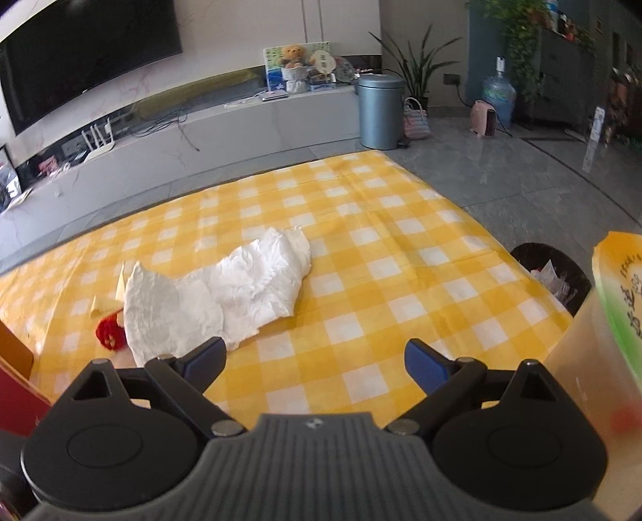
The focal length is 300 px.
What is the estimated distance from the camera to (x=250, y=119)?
129.8 centimetres

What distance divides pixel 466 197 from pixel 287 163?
0.81 metres

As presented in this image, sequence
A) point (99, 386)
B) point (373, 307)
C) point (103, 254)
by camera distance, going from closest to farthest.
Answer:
1. point (99, 386)
2. point (373, 307)
3. point (103, 254)

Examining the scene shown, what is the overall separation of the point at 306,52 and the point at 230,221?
144.5 centimetres

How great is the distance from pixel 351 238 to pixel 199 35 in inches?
60.76

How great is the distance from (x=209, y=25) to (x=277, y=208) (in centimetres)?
145.4

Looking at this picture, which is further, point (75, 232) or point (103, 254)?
point (75, 232)

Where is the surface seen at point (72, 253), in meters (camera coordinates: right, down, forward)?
(-0.401, -0.030, 0.371)

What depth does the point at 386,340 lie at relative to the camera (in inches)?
9.05

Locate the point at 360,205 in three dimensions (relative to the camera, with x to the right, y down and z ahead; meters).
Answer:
(0.054, -0.082, 0.363)

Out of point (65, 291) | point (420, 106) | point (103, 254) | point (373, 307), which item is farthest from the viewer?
point (420, 106)

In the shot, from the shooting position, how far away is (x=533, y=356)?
19.6cm

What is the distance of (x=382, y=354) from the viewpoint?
8.75 inches

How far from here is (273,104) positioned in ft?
4.21

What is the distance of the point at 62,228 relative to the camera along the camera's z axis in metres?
1.25

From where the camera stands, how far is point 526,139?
5.048ft

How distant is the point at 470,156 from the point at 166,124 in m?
1.56

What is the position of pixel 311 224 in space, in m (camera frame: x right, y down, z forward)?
(-0.006, -0.054, 0.345)

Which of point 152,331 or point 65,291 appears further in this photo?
point 65,291

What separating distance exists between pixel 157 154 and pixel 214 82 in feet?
1.64

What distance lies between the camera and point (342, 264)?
0.30 meters

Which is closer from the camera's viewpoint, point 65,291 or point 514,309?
point 514,309

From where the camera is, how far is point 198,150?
1.32 meters
